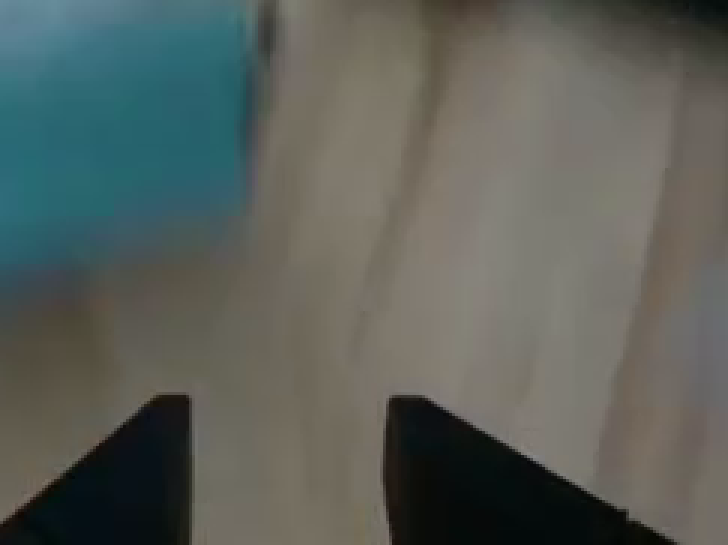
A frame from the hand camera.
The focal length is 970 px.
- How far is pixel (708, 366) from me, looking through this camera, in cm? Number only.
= 54.2
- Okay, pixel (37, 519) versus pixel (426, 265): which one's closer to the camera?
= pixel (37, 519)
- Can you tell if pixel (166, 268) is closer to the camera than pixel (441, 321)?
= yes
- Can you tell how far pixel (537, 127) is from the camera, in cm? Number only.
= 58.2
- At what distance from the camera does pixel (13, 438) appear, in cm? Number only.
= 40.0
